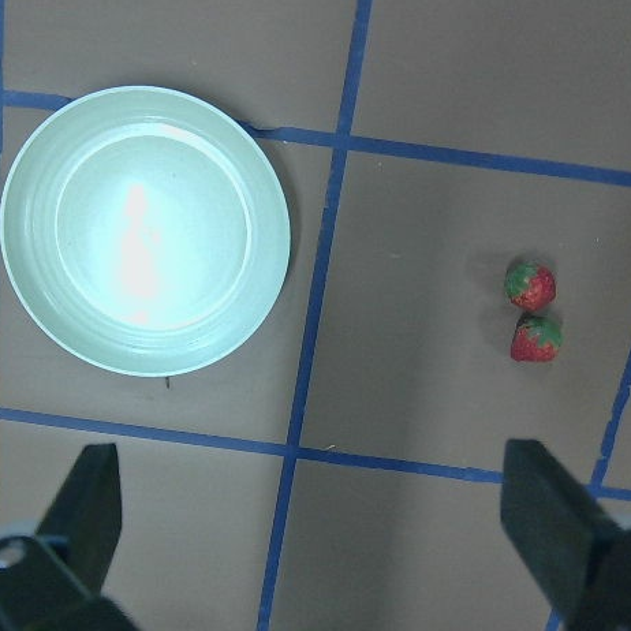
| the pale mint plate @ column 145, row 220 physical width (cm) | 19.4 |
